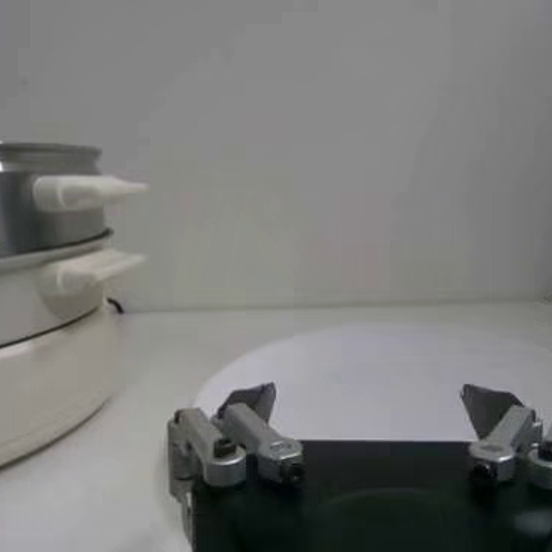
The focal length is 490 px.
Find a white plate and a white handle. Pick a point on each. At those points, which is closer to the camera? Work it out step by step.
White plate: at (369, 380), depth ~ 46.7 cm
White handle: at (63, 192), depth ~ 33.1 cm
Comparison: 33.1 < 46.7
Closer to the camera: white handle
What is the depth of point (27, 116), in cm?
65.9
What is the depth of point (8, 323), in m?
0.328
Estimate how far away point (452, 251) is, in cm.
71.4
